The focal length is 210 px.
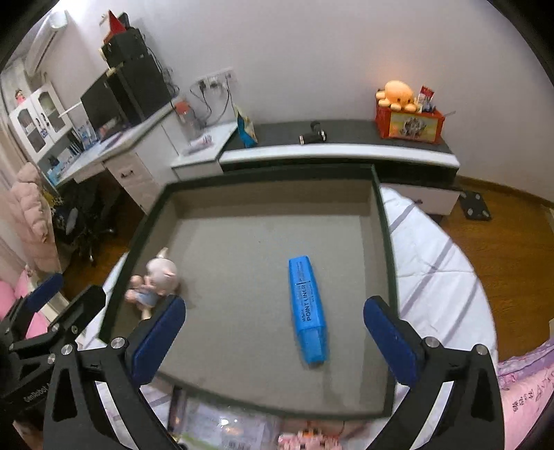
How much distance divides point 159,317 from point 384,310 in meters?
0.104

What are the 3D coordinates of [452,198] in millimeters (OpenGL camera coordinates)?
(900, 198, -781)

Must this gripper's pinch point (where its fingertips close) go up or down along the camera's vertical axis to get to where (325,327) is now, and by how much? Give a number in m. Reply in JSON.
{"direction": "down", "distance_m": 0.039}

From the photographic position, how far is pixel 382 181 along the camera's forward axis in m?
0.851

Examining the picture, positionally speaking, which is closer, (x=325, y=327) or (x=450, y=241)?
(x=325, y=327)

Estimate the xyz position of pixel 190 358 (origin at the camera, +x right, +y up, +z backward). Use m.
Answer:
(-0.084, -0.123, -0.182)

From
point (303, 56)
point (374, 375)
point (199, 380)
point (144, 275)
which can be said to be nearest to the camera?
point (374, 375)

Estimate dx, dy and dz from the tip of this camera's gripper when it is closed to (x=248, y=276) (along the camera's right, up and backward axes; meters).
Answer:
(-0.028, -0.005, -0.096)

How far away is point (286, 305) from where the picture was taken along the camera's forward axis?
7.76 inches

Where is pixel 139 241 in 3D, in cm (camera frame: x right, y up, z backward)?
(-16.8, -0.5, -23.2)

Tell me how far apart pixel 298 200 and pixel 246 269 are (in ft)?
0.344

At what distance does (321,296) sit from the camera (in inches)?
7.66

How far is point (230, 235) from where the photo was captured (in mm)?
264

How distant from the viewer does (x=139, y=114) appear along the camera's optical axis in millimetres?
812

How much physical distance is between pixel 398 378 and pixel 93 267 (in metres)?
2.123

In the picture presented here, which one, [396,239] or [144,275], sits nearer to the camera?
[396,239]

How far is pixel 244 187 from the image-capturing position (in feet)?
0.856

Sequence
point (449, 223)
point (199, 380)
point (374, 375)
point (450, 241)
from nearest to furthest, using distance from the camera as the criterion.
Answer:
point (374, 375)
point (199, 380)
point (450, 241)
point (449, 223)

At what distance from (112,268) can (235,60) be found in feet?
5.439

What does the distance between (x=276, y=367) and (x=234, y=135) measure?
47.51 inches

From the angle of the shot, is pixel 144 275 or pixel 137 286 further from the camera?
pixel 144 275

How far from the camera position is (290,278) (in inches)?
7.90

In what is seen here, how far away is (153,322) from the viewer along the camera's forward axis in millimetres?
78

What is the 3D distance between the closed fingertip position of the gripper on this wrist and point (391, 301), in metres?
0.085

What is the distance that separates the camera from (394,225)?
217mm

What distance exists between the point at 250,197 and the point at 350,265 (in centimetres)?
14.9

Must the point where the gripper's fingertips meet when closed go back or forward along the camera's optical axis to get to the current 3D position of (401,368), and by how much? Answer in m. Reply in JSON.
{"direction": "back", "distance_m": 0.068}
